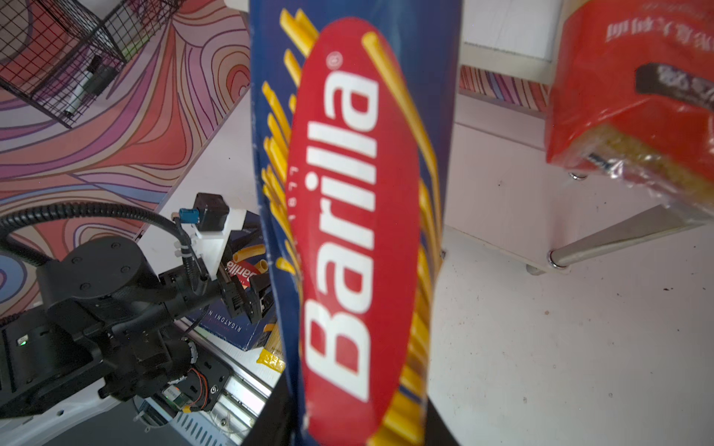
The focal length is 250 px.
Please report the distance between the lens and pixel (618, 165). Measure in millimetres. 127 millimetres
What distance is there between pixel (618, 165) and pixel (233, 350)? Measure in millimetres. 539 millimetres
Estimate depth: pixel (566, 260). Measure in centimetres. 36.4 centimetres
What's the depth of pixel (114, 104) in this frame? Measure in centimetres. 49.2 centimetres
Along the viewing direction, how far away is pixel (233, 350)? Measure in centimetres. 46.1 centimetres
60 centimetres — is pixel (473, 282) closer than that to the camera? yes
